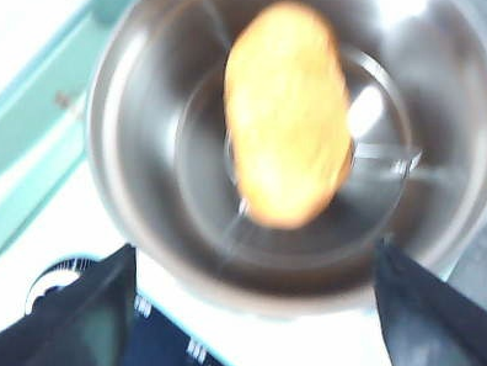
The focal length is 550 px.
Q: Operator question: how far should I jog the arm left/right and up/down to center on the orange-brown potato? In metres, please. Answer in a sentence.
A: Along its own axes, the gripper should go toward the orange-brown potato by 0.01 m to the right and 0.01 m up.
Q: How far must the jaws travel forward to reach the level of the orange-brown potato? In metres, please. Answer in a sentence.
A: Depth-wise, along the approach, the orange-brown potato lies in front of the fingers by 0.10 m.
